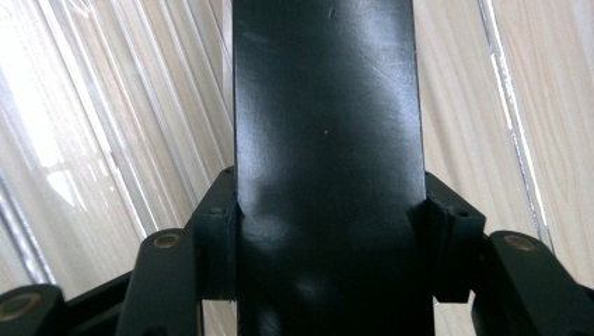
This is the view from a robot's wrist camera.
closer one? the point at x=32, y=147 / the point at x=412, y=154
point at x=412, y=154
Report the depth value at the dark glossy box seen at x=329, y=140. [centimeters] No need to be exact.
8
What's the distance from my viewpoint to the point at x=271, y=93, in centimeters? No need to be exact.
8
